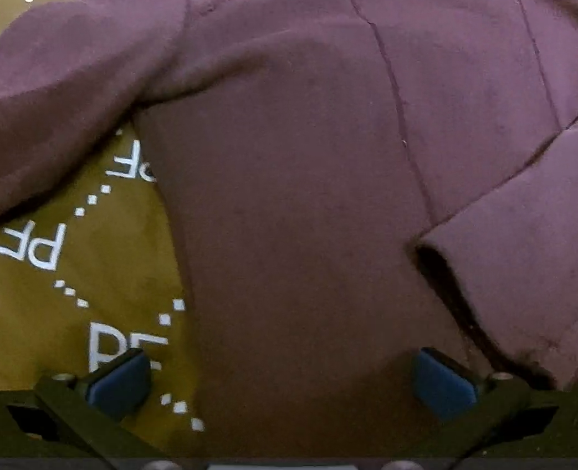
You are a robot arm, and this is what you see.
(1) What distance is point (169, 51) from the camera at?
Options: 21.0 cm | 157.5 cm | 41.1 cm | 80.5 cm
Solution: 21.0 cm
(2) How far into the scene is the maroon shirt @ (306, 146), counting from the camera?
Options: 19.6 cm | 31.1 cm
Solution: 19.6 cm
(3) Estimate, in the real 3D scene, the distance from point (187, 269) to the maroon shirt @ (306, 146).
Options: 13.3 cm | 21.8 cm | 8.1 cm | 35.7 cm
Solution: 8.1 cm
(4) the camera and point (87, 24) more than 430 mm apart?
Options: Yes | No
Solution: No
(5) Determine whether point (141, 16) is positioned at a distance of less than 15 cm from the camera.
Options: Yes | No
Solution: No
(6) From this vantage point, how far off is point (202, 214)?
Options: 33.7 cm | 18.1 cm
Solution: 18.1 cm
